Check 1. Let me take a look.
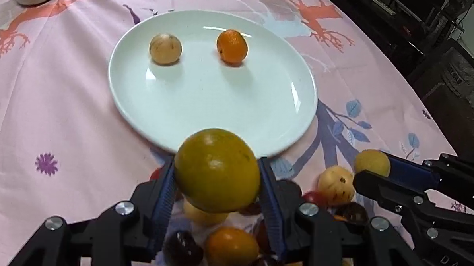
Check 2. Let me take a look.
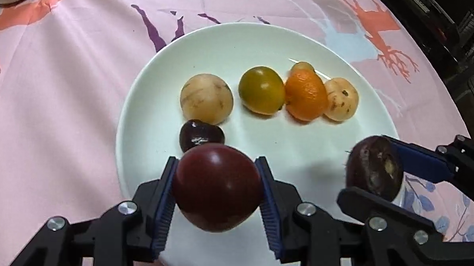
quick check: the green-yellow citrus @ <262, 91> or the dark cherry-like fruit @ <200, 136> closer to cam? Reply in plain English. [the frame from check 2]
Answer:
Comparing the green-yellow citrus @ <262, 91> with the dark cherry-like fruit @ <200, 136>, the nearer to the camera is the dark cherry-like fruit.
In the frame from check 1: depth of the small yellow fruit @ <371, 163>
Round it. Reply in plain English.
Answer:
The distance from the camera to the small yellow fruit @ <371, 163> is 14 cm.
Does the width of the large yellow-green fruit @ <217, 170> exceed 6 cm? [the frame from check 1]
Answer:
no
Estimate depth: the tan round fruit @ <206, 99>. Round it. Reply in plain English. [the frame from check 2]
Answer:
The distance from the camera to the tan round fruit @ <206, 99> comes out to 18 cm.
